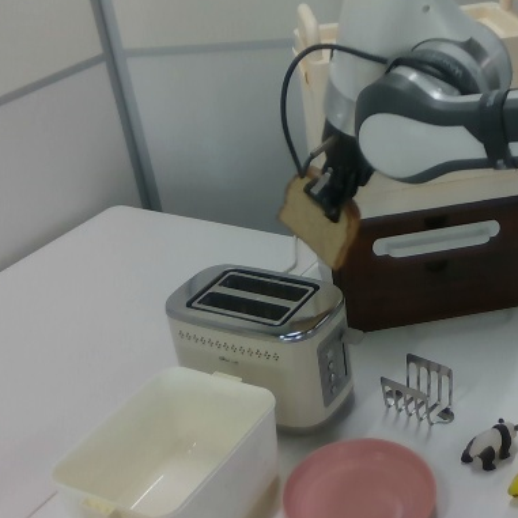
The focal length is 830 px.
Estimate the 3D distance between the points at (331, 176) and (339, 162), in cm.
2.5
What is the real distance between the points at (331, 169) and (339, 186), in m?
0.047
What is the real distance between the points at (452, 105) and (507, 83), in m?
0.128
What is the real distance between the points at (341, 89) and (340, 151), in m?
0.089
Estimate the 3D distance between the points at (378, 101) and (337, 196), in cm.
27.9
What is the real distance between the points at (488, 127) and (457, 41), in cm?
12.5
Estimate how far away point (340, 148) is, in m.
0.922
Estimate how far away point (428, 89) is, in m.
0.728
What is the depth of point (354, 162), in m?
0.932
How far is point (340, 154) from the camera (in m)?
0.928
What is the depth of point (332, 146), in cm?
92.8
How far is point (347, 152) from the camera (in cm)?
92.2
